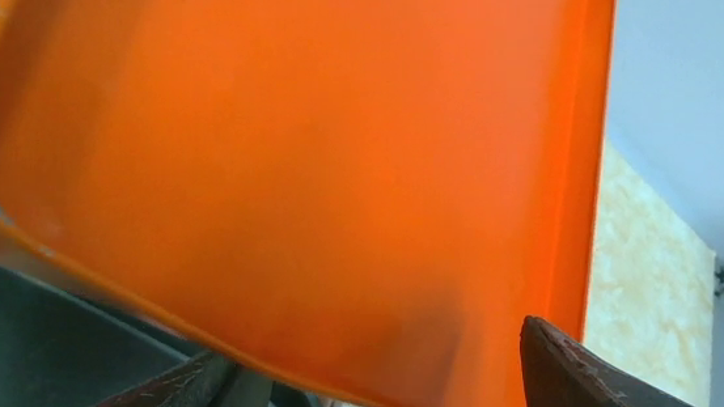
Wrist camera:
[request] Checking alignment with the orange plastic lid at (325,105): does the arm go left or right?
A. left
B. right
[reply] A.
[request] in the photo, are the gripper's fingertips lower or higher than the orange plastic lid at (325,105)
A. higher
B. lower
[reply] B.
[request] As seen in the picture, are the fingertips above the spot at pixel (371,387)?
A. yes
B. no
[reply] A.
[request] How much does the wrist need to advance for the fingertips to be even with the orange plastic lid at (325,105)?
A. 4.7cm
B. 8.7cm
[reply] A.
